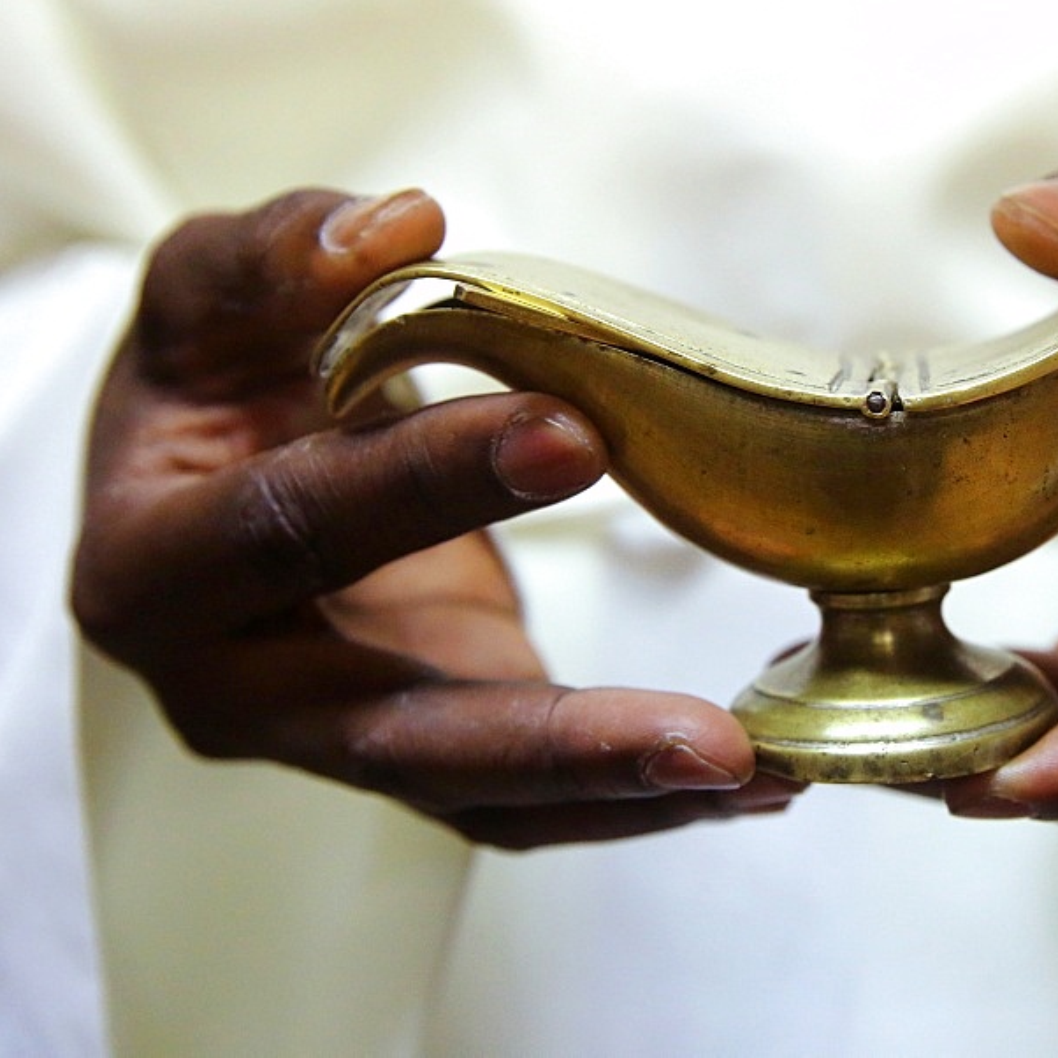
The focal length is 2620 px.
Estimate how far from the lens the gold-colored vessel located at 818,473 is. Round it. 39 centimetres.
